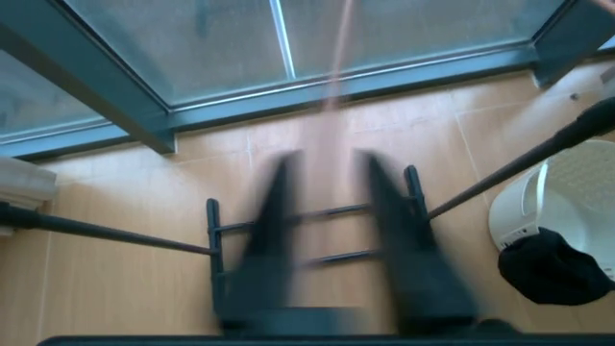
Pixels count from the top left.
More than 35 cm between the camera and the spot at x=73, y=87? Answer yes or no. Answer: yes
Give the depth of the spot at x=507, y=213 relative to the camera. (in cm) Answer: Approximately 87.0 cm.
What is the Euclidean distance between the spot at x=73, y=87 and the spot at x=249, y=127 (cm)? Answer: Somewhere around 53.5 cm.
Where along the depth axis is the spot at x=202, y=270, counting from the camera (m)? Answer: Around 1.078 m.
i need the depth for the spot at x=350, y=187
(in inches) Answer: 42.7 in or so.
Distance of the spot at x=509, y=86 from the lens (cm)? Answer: It's 112.6 cm away.
